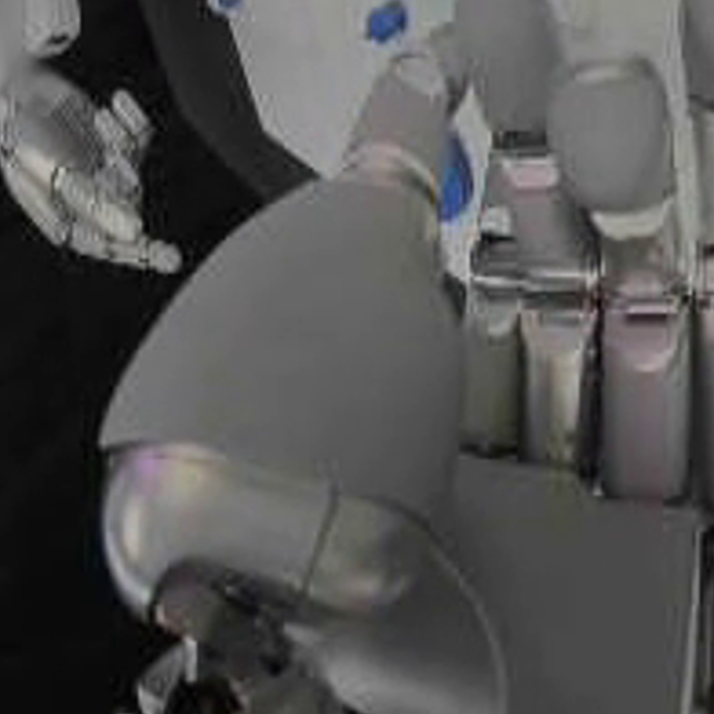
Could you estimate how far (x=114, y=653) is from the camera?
73.2cm

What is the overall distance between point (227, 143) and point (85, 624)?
66.8 cm

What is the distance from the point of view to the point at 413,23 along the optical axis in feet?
0.681

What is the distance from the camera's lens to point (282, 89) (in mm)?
372

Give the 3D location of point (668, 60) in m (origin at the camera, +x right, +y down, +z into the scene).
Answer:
(0.099, -0.071, 0.125)

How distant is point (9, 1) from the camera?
251 mm

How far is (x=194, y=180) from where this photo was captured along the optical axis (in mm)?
1265

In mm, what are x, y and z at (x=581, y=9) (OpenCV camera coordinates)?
(71, -87, 130)

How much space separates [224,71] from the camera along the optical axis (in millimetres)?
481

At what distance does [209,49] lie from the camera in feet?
1.593

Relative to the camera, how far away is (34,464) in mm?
927

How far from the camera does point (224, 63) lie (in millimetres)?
468

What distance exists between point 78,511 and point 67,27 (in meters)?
0.778

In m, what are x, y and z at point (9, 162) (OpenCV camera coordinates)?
(-0.238, -0.085, 0.284)

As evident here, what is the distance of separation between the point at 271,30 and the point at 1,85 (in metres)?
0.189

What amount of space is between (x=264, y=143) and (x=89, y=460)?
67.6cm
